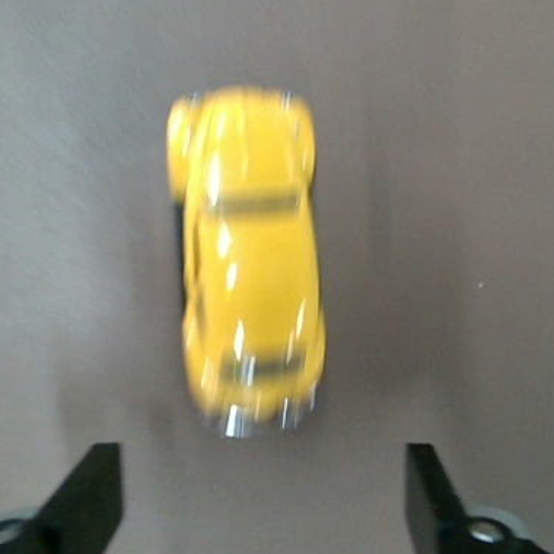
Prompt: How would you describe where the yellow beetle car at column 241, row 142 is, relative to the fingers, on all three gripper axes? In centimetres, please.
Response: Left: 0.5 cm, then up: 9.1 cm, then back: 0.3 cm.

